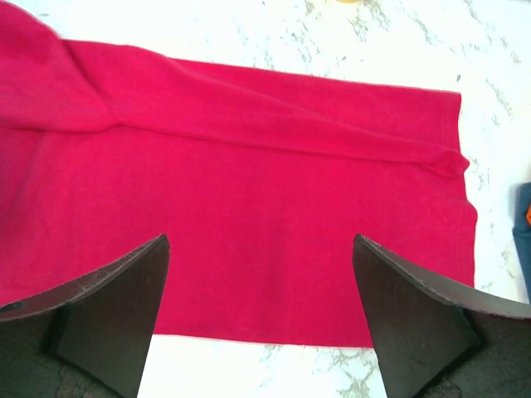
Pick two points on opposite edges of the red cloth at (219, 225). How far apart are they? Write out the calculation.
Physical span ≈ 33.1 cm
Edge pixels: (198, 335), (251, 68)
Span in the image = √((251 - 198)² + (335 - 68)²) = 272 px
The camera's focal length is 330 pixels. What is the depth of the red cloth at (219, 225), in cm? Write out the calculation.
Depth = focal length · physical span / span in the image = 330 · 33.1 / 272 = 40.2 cm
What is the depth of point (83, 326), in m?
0.080
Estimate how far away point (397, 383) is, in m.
0.103
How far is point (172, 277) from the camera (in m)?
0.341
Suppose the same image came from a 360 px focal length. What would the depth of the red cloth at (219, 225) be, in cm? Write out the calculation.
Depth = focal length · physical span / span in the image = 360 · 33.1 / 272 = 43.8 cm
